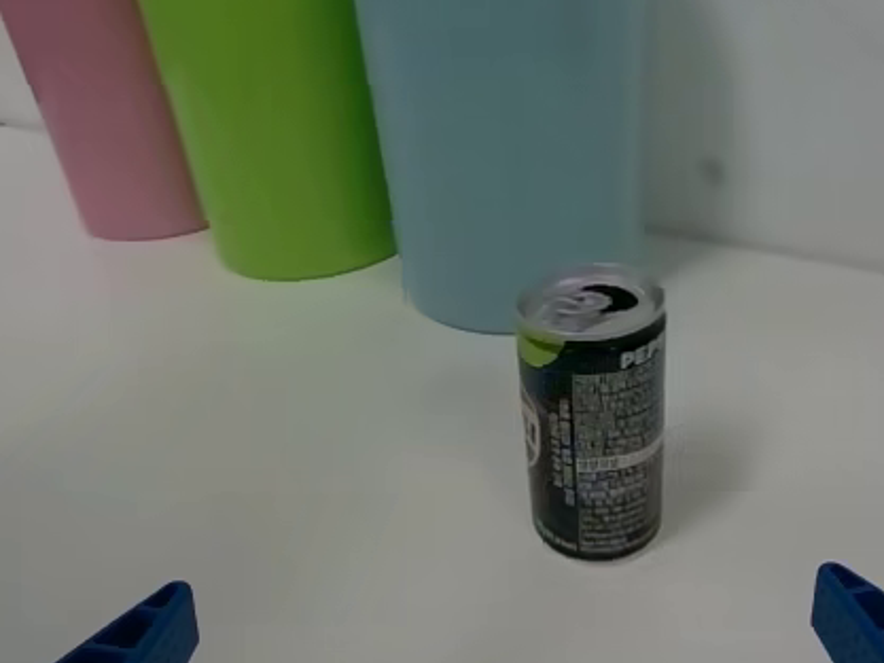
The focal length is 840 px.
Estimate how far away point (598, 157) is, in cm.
43.5
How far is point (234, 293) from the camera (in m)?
0.547
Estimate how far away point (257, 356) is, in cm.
47.6
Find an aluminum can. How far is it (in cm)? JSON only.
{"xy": [590, 414], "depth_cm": 28.1}
